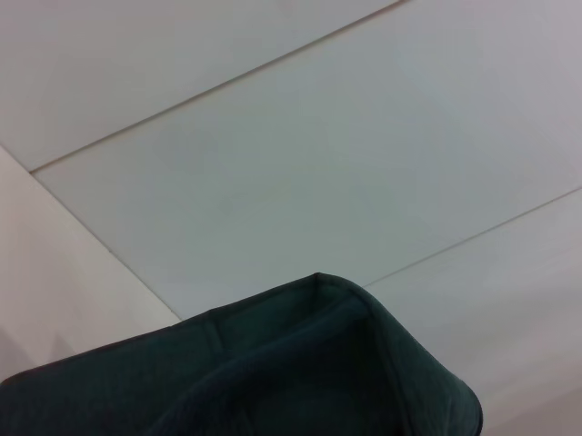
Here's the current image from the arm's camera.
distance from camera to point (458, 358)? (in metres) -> around 1.004 m
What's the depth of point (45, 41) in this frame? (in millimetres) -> around 337 mm
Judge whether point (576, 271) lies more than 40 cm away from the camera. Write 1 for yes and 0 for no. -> 1
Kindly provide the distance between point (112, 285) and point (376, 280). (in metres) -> around 0.343 m
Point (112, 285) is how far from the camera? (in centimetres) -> around 46.9 cm
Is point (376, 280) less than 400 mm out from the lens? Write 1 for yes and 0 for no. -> 0
